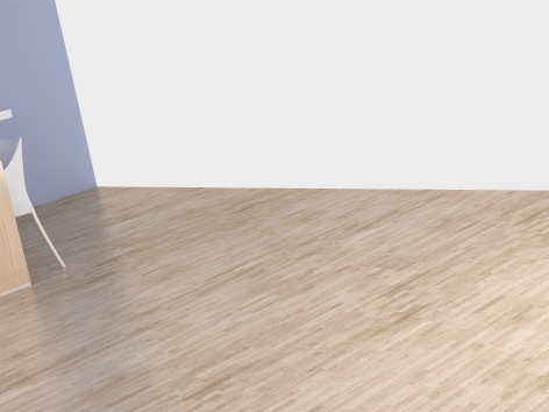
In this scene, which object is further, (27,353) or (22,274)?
(22,274)

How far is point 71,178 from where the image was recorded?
28.4 feet

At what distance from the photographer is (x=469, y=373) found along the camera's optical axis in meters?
3.40

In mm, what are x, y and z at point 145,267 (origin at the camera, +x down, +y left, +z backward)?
(335, 705, -5689)

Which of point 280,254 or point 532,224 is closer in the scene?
point 532,224

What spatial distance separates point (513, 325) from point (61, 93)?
5668 millimetres

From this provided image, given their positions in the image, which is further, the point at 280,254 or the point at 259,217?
the point at 259,217

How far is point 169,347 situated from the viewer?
4.26m

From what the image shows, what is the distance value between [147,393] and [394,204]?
262 cm

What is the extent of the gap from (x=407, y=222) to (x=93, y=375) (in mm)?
2105

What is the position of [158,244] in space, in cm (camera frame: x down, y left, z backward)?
(23, 69, -617)

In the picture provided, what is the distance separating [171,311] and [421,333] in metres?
1.37

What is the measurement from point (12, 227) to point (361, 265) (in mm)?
2021

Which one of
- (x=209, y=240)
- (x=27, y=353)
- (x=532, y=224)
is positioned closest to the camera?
(x=27, y=353)

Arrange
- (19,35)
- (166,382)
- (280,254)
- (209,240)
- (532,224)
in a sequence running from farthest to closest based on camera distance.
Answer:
(19,35) > (209,240) > (280,254) > (532,224) > (166,382)

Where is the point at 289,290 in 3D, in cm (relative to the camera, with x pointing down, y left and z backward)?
(39, -7, -473)

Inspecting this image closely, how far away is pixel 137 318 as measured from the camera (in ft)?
15.6

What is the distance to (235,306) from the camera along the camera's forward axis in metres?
4.64

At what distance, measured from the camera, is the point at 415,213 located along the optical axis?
5.71 m

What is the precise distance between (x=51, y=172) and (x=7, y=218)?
2902 millimetres

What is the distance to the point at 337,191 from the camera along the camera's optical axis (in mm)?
6706

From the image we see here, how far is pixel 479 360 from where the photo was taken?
3.49 m

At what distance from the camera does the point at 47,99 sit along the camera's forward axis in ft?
27.8
